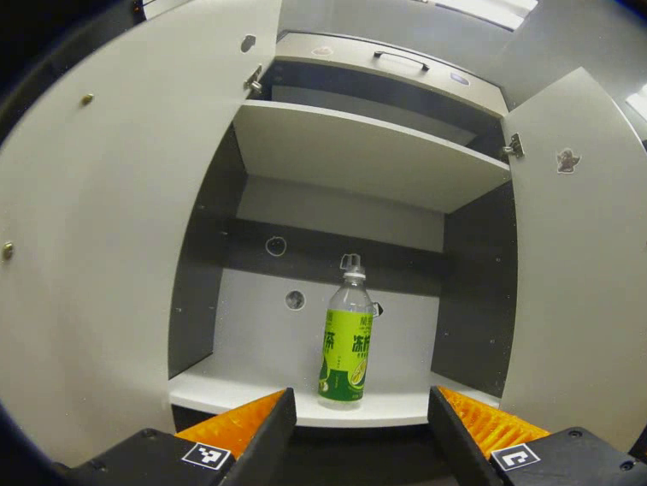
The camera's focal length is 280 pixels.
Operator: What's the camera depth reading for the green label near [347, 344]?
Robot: 30 cm
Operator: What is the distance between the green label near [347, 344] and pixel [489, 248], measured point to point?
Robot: 32 cm
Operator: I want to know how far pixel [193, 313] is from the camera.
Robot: 38 cm
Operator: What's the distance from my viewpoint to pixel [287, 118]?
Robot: 37 cm
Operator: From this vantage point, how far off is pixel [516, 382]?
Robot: 27 cm
